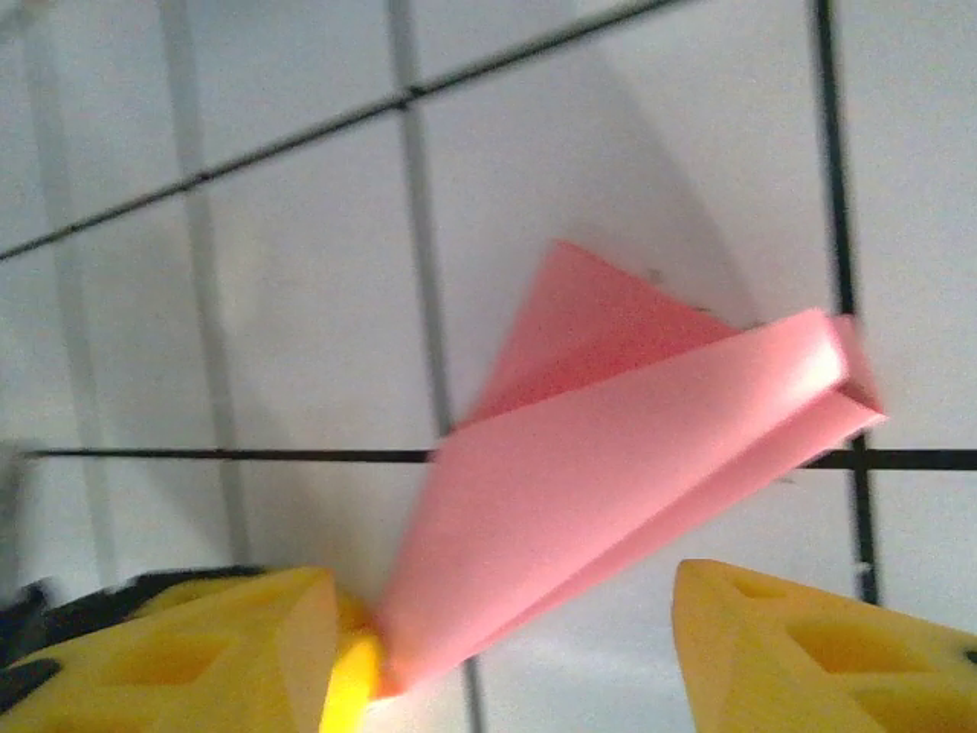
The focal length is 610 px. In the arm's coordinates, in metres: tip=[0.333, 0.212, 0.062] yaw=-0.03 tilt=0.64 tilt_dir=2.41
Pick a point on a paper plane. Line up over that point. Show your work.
Paper plane: at (611, 489)
Going straight down, the gripper lands at: (615, 506)
Error right in the image ~ -0.001 m
Error up in the image ~ 0.003 m
Image right, in the arm's axes = (cos(yaw), sin(yaw)) = (cos(-0.03), sin(-0.03)) = (1.000, -0.030)
Image up, in the arm's axes = (-sin(yaw), cos(yaw)) = (0.030, 1.000)
Move = error right * image right + error up * image up = -0.001 * (1.000, -0.030) + 0.003 * (0.030, 1.000) = (-0.001, 0.003) m
Goal = tip + move = (0.333, 0.212) + (-0.001, 0.003) = (0.332, 0.215) m
Length of the move = sqrt((-0.001)**2 + 0.003**2) = 0.003 m
Lined up to begin with (within 0.02 m)? 0.003 < 0.02, so yes
